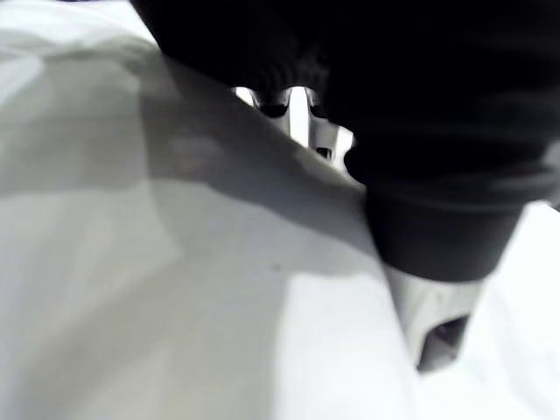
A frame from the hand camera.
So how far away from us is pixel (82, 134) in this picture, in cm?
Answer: 7.9
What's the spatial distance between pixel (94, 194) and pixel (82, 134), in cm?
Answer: 2.7
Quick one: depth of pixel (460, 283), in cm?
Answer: 6.0
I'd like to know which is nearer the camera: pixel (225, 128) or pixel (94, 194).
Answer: pixel (94, 194)
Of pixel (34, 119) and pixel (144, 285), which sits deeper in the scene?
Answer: pixel (34, 119)
